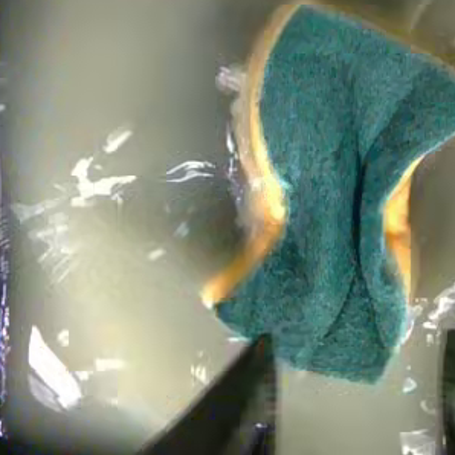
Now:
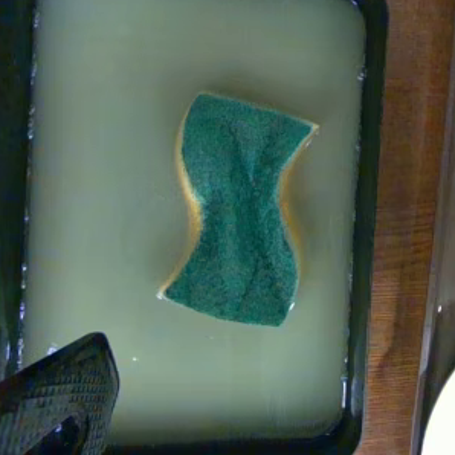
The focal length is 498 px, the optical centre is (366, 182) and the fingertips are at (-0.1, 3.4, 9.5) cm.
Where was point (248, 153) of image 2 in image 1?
[367, 122]
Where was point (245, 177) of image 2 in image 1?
[355, 160]
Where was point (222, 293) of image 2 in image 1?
[297, 332]
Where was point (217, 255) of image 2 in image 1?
[299, 275]
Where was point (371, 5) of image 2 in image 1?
out of view
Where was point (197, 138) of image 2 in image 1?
[289, 89]
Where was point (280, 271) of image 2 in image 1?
[382, 306]
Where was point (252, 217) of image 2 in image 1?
[358, 227]
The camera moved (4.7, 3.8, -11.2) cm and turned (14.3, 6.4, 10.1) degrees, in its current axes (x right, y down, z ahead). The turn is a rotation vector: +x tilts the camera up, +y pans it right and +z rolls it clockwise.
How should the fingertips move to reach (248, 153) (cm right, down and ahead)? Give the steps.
Same point in image 1: (367, 122)
Lens distortion: small
With the camera's turn undone = (367, 122) rotated by (-14.3, -6.4, -10.1) degrees = (312, 252)
Parallax in y = 252 - 153 = 99 px
Pixels from centre = 252 - 182 = 70 px
Depth = (focal length * move down - pixels from centre * move ahead) / parallax = (498 * 3.8 - 70 * (-11.2)) / 99 = (1892.4 - (-784)) / 99 = 2676.4 / 99 = 27.0 cm
Right of the camera = (x - centre x) * depth / focal length = (248 - 366) * 27.0 / 498 = -6.4 cm
Down from the camera = (y - centre y) * depth / focal length = (153 - 182) * 27.0 / 498 = -1.6 cm
Offset = (right, down, depth) - fingertips = (-6.4, -1.6, 27.0) - (-0.1, 3.4, 9.5) = (-6.3, -5.0, 17.5) cm
Would the fingertips close on that exact spot? no
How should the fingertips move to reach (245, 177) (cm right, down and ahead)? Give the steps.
Same point in image 1: (355, 160)
Lens distortion: small
With the camera's turn undone = (355, 160) rotated by (-14.3, -6.4, -10.1) degrees = (306, 293)
Parallax in y = 293 - 177 = 116 px
Pixels from centre = 293 - 182 = 111 px
Depth = (focal length * move down - pixels from centre * move ahead) / parallax = (498 * 3.8 - 111 * (-11.2)) / 116 = (1892.4 - (-1243.2)) / 116 = 3135.6 / 116 = 27.0 cm
Right of the camera = (x - centre x) * depth / focal length = (245 - 366) * 27.0 / 498 = -6.6 cm
Down from the camera = (y - centre y) * depth / focal length = (177 - 182) * 27.0 / 498 = -0.3 cm
Offset = (right, down, depth) - fingertips = (-6.6, -0.3, 27.0) - (-0.1, 3.4, 9.5) = (-6.5, -3.7, 17.5) cm
Would the fingertips close on that exact spot? no
